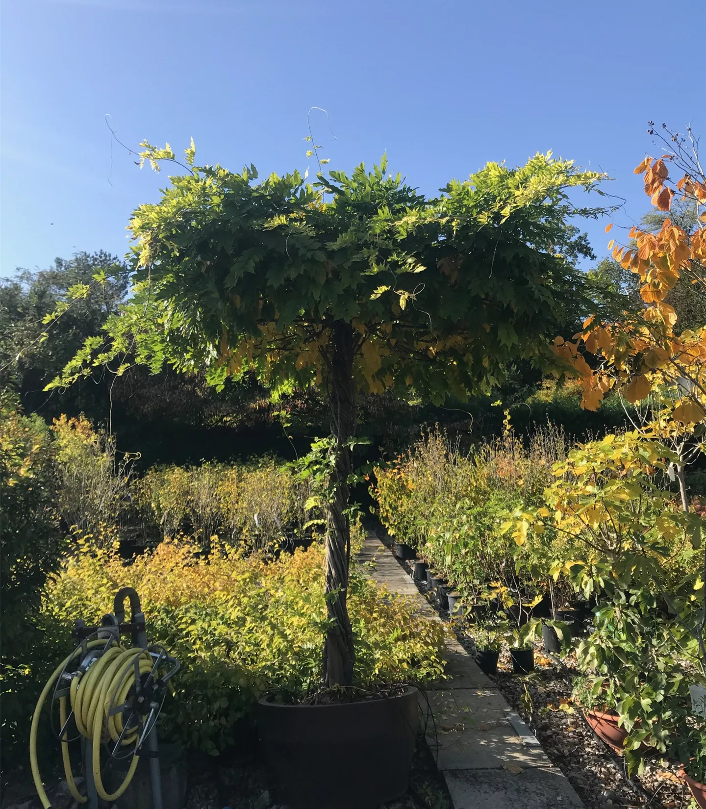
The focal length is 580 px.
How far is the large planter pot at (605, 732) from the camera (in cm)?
280.1
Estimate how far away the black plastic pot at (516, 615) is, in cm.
453.9
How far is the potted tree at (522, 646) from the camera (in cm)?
376.2
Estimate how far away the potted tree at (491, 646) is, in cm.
377.5
